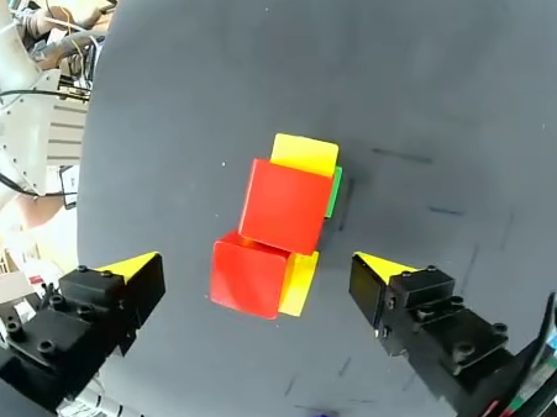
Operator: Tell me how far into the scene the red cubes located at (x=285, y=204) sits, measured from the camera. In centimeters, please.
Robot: Looks like 9.4 cm.
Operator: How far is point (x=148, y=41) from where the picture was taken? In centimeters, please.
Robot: About 22.1 cm from the camera.
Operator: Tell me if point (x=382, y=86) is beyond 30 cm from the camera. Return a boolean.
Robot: False
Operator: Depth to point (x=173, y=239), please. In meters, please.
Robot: 0.250 m from the camera.
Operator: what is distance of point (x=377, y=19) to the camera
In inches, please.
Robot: Point (x=377, y=19) sits about 6.6 in away.
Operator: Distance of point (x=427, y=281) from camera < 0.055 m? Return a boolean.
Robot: False
